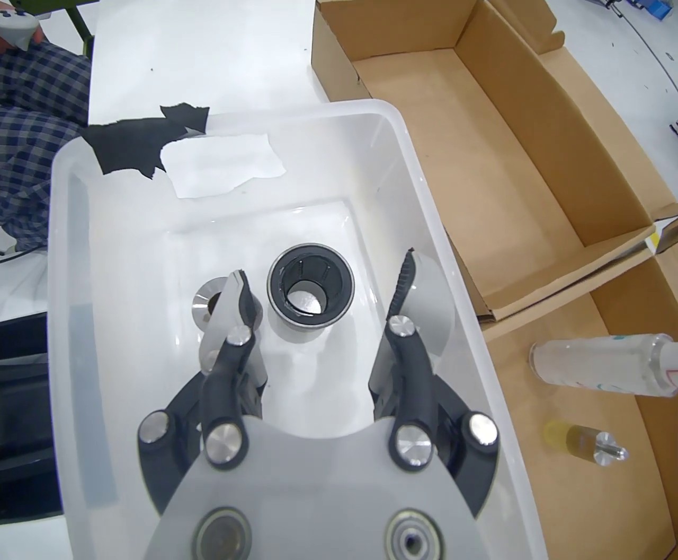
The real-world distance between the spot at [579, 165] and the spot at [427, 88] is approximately 7.4 inches.
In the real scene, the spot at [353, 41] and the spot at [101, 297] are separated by 14.1 inches, point to point.
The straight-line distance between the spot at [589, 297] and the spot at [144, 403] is 16.5 inches.
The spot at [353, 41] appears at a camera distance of 10.7 inches.
